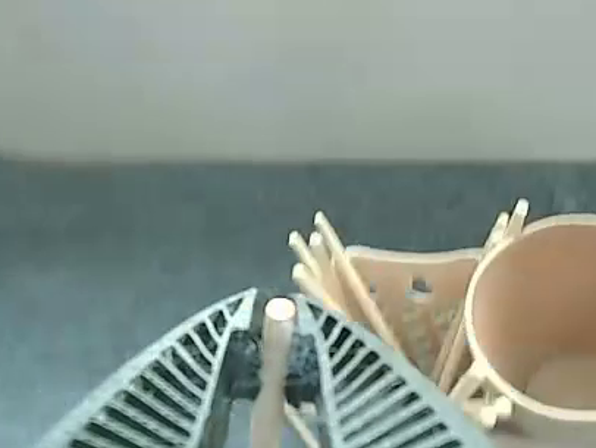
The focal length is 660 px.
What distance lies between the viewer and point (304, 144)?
0.58 m

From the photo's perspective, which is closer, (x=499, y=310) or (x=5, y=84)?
(x=499, y=310)

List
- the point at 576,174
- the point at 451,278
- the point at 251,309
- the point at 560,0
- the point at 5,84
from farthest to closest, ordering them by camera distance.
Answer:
the point at 5,84 > the point at 576,174 > the point at 560,0 > the point at 451,278 > the point at 251,309

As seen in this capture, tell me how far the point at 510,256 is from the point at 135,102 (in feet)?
1.42

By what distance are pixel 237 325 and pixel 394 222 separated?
40.3cm

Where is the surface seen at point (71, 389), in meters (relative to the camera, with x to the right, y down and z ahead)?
(-0.170, 0.124, 0.512)

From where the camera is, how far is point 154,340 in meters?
0.52

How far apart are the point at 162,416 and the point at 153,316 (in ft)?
1.46

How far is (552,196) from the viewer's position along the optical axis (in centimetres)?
48.1

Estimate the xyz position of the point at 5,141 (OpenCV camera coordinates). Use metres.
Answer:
(-0.314, -0.089, 0.717)

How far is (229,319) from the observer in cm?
12.2

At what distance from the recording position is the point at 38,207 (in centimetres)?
66.5

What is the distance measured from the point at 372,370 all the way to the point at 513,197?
1.363 ft

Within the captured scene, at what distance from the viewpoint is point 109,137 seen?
654mm

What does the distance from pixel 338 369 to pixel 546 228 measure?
16.5cm

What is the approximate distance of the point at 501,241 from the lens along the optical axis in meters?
0.25

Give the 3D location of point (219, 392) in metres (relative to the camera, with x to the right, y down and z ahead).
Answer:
(-0.012, 0.026, 0.107)

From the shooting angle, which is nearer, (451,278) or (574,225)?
(574,225)

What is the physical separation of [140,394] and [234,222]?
18.49 inches

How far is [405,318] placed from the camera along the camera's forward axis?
32.3 centimetres

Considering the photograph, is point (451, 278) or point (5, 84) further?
point (5, 84)

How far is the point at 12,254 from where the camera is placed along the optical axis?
63.2cm

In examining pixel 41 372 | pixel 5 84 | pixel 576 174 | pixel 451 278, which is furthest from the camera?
pixel 5 84
